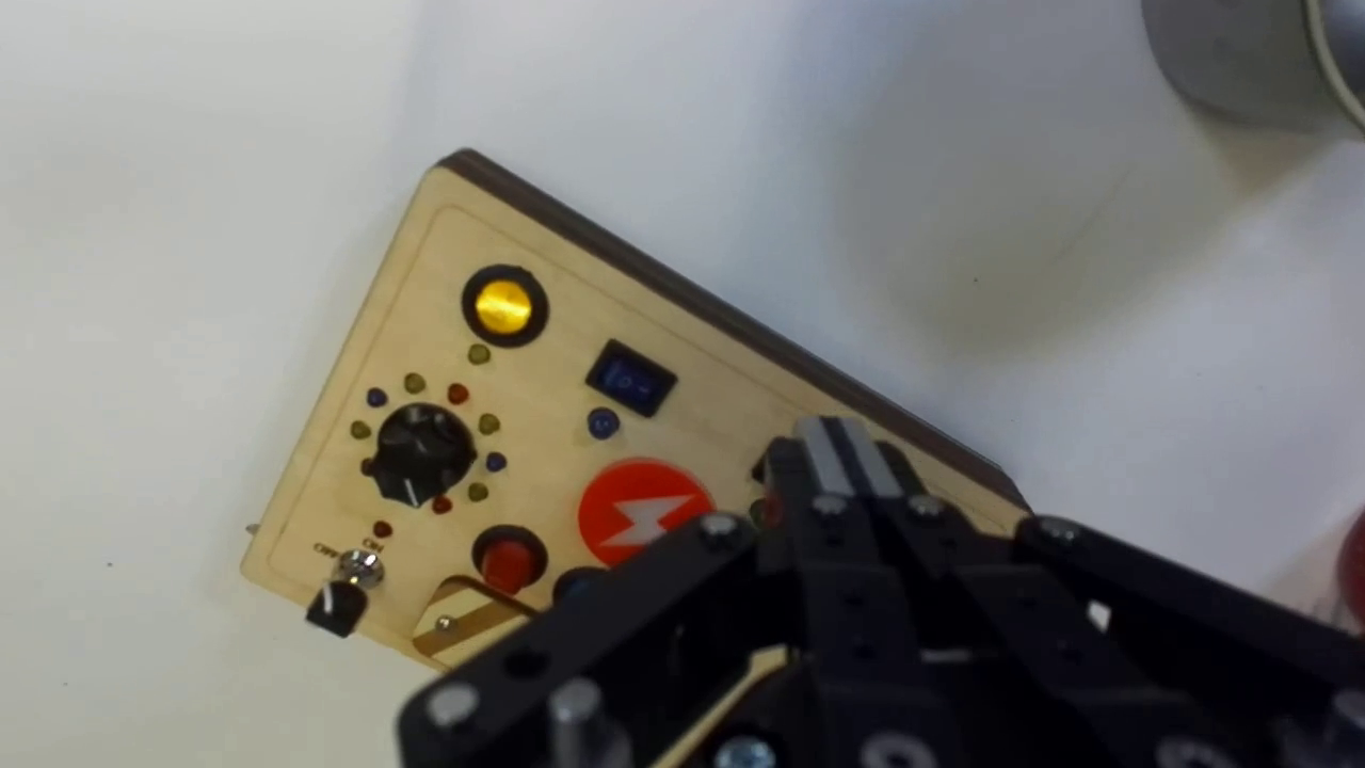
[request] If the image centre were the origin and the x-axis pointed left, would the white tbl's x value be positive or negative?
[reply] Positive.
[request] With x set to the round black dial's center column, would img[:, :x] contain the white zigzag's center?
[reply] No.
[request] Filling the blank in 'the red knob is to the ___ of the white tbl', which word makes it false, right or left?
[reply] Left.
[request] If detections are sorted by top-left-origin y in ascending order, which comes first, the dark blue switch or the white tbl?
[reply] The white tbl.
[request] If this photo were printed as a transparency, would the round black dial appear on the right or left when viewed face-down?
[reply] Right.
[request] If a gradient fades the image to black at its bottom edge, which of the dark blue switch or the white zigzag would be dimmed more?
[reply] The white zigzag.
